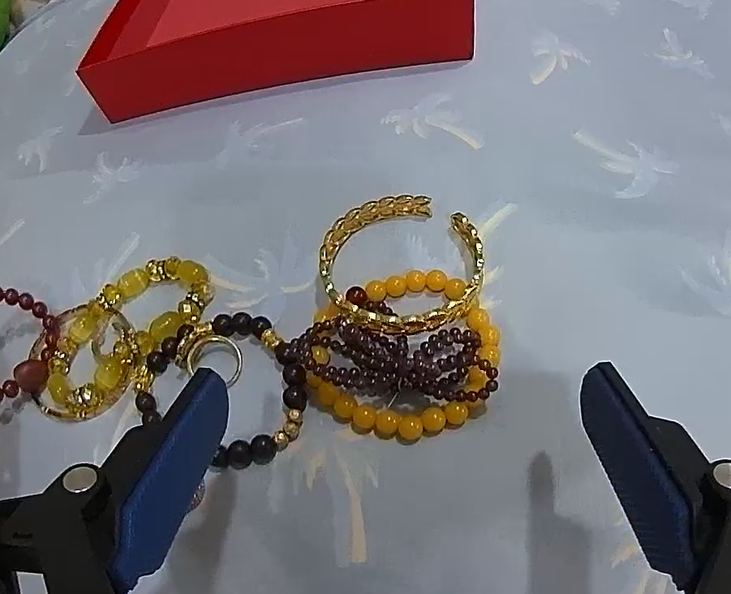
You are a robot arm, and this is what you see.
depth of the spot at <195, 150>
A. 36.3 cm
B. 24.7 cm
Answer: B
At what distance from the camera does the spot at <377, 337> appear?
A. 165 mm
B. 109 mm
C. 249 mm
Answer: A
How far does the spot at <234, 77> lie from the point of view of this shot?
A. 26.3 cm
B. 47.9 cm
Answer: A
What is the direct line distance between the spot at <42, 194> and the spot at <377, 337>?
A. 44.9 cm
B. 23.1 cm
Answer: B
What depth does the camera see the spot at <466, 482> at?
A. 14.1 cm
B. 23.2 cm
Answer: A
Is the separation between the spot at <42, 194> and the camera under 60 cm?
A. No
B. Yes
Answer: B
